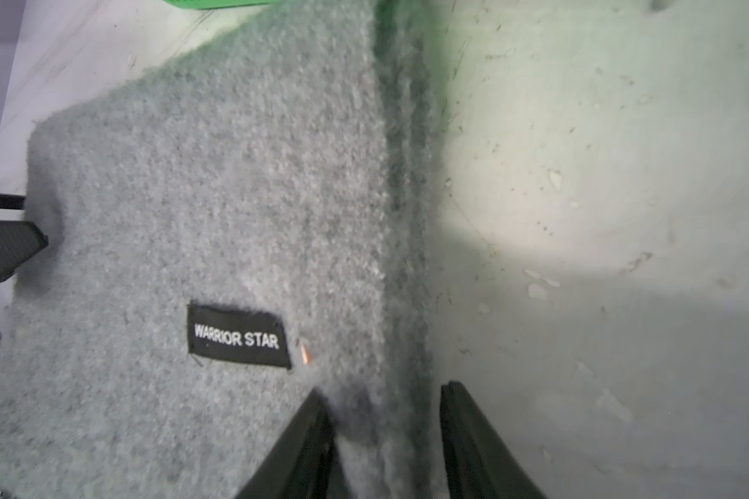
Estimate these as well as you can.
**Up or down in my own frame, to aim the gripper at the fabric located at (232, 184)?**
up

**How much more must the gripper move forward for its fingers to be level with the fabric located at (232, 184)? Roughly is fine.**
0.04 metres

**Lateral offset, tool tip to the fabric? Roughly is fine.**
left 0.05 metres

